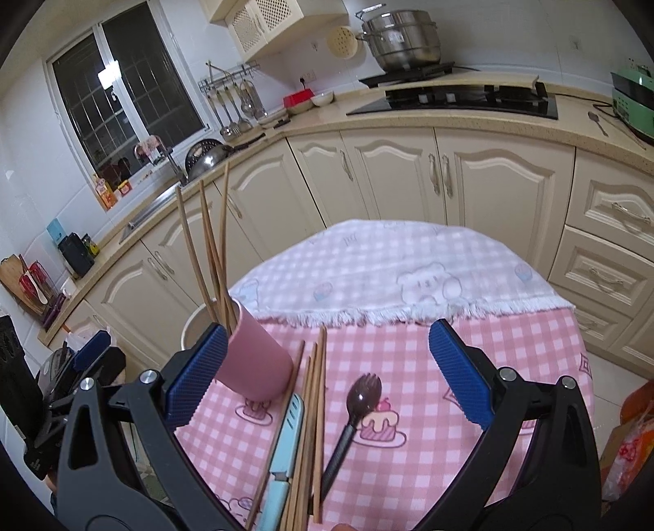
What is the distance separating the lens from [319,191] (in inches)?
51.98

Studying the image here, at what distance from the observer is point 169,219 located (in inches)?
37.27

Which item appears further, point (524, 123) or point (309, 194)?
point (309, 194)

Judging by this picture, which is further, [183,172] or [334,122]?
[183,172]

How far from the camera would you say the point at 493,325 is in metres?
0.223

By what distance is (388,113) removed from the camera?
72.6 cm

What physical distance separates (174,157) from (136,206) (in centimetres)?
40.2

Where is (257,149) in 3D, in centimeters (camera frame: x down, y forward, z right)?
(-49.5, 111.8, -34.6)

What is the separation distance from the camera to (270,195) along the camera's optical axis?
1.243m

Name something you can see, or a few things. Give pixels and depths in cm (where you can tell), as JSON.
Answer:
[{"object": "dark brown spork", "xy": [356, 413], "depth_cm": 21.1}, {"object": "orange bag", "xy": [630, 445]}, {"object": "stove", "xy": [454, 98], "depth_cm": 57.9}, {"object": "round table", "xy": [409, 262], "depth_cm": 33.8}, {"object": "light blue knife", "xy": [286, 441], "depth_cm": 20.3}, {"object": "pink cup", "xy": [256, 360], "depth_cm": 22.0}]

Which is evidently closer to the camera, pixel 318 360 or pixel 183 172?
pixel 318 360

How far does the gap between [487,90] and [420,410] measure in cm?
93.1

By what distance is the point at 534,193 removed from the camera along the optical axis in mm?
483

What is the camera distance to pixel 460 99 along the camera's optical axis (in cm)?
60.2

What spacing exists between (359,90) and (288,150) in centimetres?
60.2

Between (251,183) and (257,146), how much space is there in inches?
7.37

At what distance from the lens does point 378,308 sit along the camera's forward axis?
0.297 metres

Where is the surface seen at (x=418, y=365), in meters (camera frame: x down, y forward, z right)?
(0.117, 0.228, 0.091)
